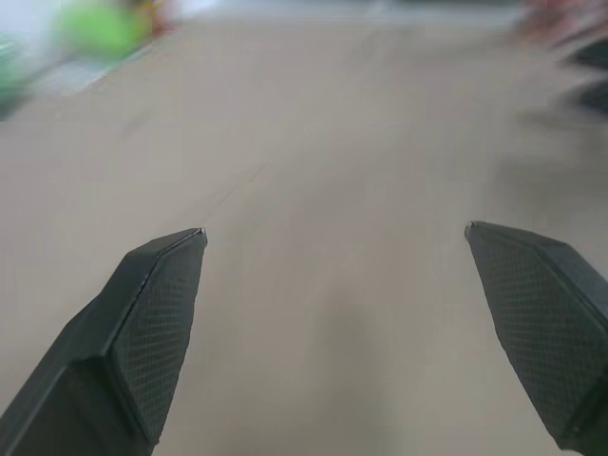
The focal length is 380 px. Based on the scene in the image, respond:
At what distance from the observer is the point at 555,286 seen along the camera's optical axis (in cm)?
6.5

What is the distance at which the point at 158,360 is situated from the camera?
6.8cm

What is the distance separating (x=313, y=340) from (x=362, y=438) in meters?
0.052

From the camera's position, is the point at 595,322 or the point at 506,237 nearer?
the point at 595,322

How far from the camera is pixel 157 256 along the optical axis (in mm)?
71

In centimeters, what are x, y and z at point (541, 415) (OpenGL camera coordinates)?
(4.5, -3.6, -7.0)

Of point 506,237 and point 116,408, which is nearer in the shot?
point 116,408

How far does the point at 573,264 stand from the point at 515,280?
0.043ft

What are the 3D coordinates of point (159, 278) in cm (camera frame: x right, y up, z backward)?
(-2.7, -1.0, -6.9)

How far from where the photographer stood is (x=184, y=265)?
8.4 centimetres

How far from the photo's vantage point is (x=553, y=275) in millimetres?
66

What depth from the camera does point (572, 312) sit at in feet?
0.200

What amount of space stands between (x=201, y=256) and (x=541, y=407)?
8.1 cm

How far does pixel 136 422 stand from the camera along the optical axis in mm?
62

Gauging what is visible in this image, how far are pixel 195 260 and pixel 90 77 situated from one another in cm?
53.3

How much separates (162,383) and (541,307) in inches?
2.85

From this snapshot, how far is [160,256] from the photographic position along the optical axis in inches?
2.82

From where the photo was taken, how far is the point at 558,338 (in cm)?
6.5

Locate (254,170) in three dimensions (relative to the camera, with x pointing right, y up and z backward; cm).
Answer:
(-4.4, 4.8, -32.1)

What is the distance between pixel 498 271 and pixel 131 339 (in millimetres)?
77
